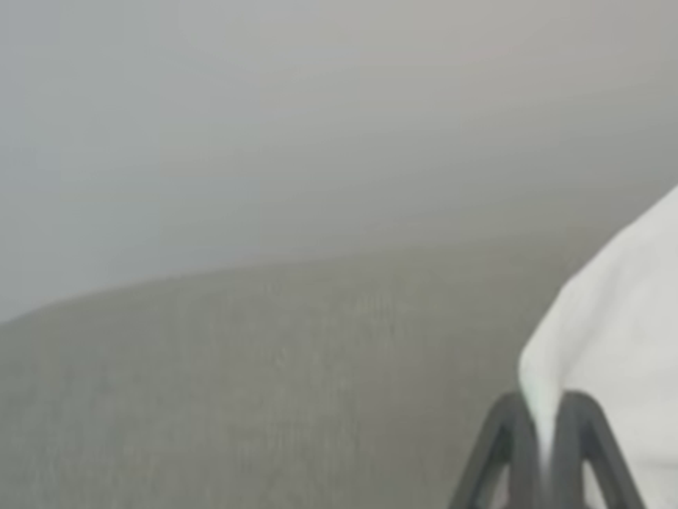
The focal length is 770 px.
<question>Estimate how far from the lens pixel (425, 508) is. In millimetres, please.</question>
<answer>about 297 mm</answer>
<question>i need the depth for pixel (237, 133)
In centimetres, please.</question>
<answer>about 61.3 cm</answer>
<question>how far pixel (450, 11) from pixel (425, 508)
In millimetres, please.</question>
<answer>about 331 mm</answer>
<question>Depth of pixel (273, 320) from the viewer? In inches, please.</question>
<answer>about 15.1 in</answer>
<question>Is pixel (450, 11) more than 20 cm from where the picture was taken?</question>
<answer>yep</answer>
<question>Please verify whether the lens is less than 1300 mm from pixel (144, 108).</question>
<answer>yep</answer>
